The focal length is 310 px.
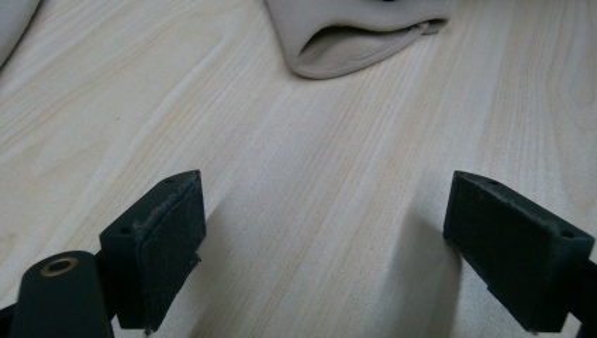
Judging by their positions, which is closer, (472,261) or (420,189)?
(472,261)

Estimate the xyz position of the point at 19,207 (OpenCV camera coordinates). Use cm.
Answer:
(-10.0, 1.4, 10.9)

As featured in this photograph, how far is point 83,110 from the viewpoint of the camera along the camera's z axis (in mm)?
129

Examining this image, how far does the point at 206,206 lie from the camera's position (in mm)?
109

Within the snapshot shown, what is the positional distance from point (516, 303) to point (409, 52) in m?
0.12

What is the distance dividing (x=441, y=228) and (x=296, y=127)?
0.217 ft

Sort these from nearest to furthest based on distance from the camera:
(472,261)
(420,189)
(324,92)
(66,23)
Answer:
(472,261) → (420,189) → (324,92) → (66,23)

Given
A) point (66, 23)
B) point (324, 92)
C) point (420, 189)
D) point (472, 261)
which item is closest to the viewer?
point (472, 261)

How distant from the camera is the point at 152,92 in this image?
13.4cm

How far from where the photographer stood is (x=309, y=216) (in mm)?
108

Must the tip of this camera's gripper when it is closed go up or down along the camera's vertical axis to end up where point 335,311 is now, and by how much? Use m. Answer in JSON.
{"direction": "down", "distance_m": 0.036}

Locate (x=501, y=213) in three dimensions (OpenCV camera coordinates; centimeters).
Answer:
(4.6, 1.0, 6.9)

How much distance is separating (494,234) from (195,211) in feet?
0.25

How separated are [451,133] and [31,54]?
195mm

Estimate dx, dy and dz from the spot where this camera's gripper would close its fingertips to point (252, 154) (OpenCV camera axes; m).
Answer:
(-0.028, -0.013, 0.006)

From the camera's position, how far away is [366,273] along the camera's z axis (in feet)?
0.32

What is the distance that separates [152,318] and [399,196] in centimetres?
8.5

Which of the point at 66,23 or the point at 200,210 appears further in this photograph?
the point at 66,23

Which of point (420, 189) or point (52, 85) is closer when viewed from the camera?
point (420, 189)

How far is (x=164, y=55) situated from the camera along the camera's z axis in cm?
14.4

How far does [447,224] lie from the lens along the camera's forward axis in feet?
0.33

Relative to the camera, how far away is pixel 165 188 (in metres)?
0.08

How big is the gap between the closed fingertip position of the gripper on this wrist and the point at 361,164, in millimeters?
18

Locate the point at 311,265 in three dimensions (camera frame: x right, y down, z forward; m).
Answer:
(0.004, 0.031, 0.100)

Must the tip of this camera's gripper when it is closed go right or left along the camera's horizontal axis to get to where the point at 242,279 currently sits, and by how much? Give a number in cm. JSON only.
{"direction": "left", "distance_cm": 2.7}

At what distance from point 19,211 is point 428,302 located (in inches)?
5.63

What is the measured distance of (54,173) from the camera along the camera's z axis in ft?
0.38
